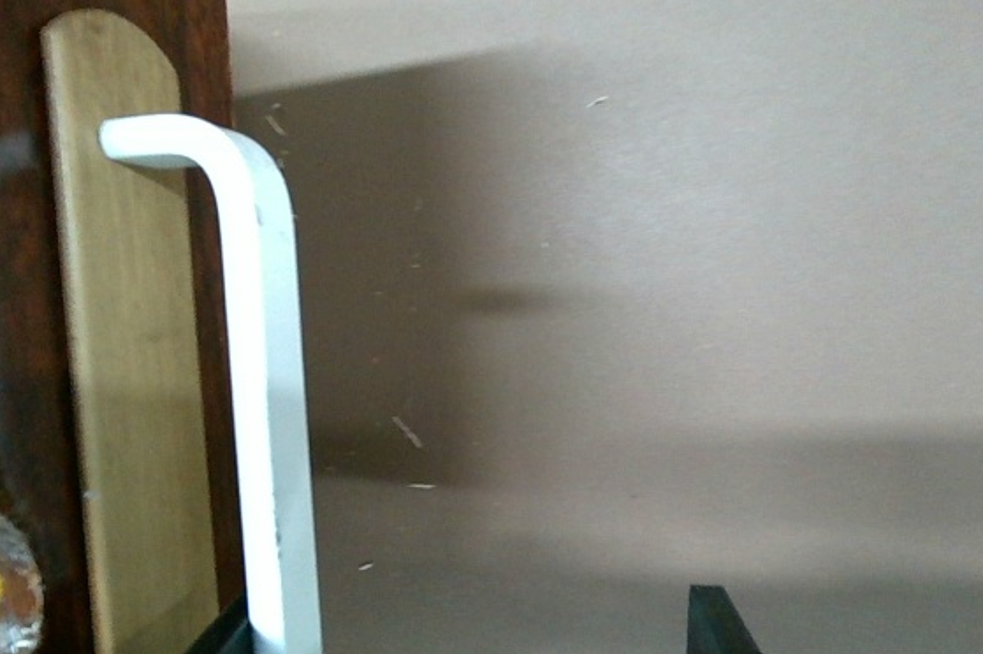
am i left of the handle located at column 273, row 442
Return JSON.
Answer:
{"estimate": false}
